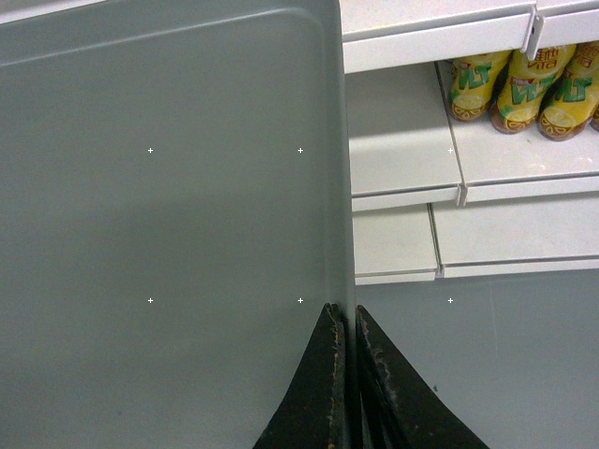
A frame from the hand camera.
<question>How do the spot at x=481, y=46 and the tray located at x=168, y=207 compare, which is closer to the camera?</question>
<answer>The tray located at x=168, y=207</answer>
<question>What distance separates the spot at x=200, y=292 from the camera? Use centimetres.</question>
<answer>11.8 cm</answer>
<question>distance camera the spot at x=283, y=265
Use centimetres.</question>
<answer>11.6 cm</answer>
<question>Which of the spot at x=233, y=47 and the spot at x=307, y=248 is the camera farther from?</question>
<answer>The spot at x=233, y=47</answer>
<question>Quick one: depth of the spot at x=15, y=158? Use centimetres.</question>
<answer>16.2 cm</answer>
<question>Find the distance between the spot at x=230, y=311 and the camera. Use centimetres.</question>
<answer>11.3 cm</answer>
